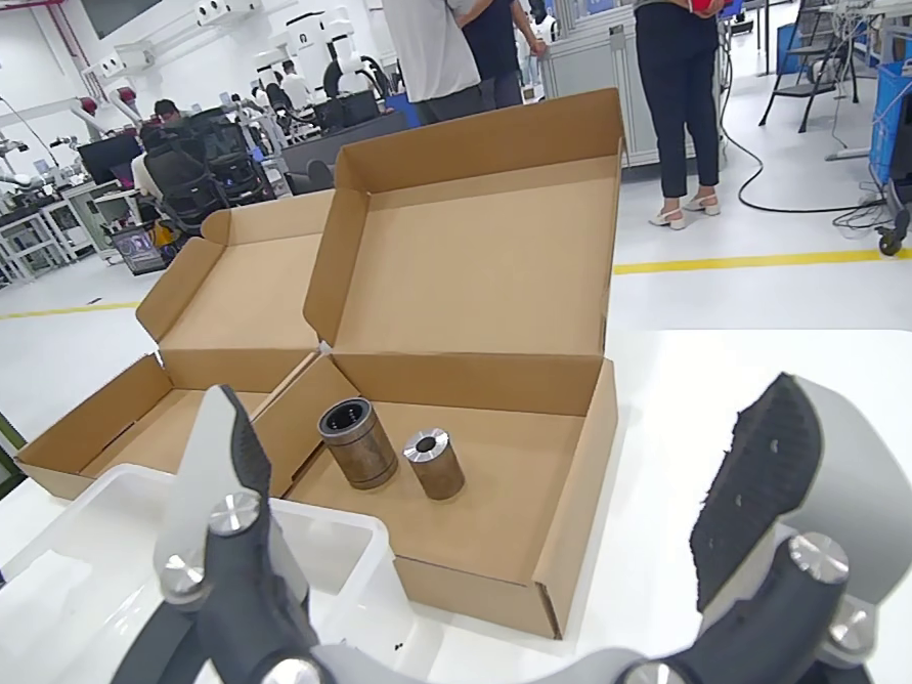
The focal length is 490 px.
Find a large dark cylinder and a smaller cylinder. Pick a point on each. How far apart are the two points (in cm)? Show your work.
Large dark cylinder: pixel (354, 449), depth ~ 42.2 cm
Smaller cylinder: pixel (434, 461), depth ~ 39.2 cm
Gap in the image plane ~ 7.3 cm
Depth gap = 42.2 - 39.2 = 3.0 cm
Distance = sqrt(gap in the image plane**2 + depth gap**2) = sqrt(7.3**2 + 3.0**2) = 7.9 cm
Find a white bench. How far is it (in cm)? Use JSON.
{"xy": [663, 432], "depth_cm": 42.3}
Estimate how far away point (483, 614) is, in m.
0.32
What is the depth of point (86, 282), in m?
4.14
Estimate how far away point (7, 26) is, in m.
4.90
